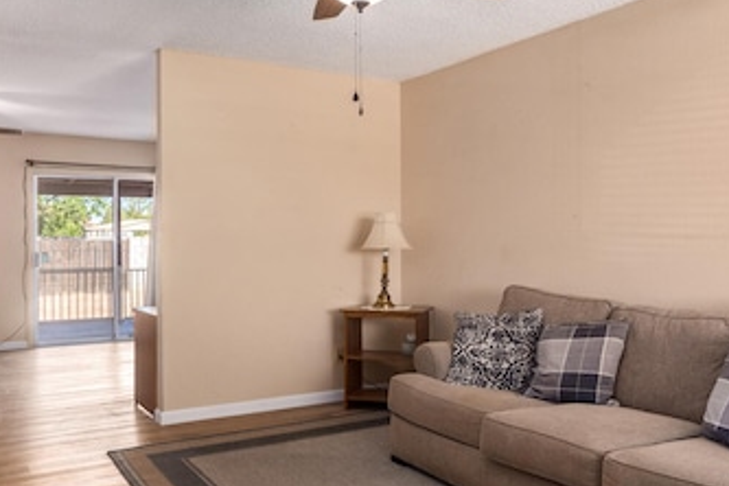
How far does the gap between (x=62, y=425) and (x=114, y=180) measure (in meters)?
4.28

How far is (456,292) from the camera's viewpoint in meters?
4.72

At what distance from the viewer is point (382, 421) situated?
4.39 metres

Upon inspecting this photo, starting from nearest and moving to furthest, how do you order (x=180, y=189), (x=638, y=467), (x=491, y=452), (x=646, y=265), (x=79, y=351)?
(x=638, y=467), (x=491, y=452), (x=646, y=265), (x=180, y=189), (x=79, y=351)

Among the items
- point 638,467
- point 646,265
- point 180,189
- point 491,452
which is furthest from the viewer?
point 180,189

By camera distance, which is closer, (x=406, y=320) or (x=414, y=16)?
(x=414, y=16)

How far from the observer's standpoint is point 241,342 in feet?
15.1

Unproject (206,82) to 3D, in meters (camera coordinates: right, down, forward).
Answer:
(-1.04, -1.06, 4.46)

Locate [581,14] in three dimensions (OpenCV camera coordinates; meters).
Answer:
(1.17, -1.23, 3.68)

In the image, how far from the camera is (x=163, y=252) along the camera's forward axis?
14.1 feet

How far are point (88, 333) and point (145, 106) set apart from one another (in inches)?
133

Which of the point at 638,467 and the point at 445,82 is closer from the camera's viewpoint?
the point at 638,467

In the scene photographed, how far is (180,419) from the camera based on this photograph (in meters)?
4.35

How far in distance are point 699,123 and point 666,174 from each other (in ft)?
0.92

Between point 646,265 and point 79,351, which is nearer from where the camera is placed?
point 646,265

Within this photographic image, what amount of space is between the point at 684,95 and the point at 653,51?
0.97 ft

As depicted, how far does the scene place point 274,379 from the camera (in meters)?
4.73

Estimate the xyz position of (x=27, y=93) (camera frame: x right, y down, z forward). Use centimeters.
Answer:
(-278, -124, 557)

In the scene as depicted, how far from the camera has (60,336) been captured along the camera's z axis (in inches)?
315

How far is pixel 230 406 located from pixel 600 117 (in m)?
2.94

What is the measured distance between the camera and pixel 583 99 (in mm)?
3779

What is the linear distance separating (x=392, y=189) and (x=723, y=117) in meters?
2.56

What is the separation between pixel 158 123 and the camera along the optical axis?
14.2 ft
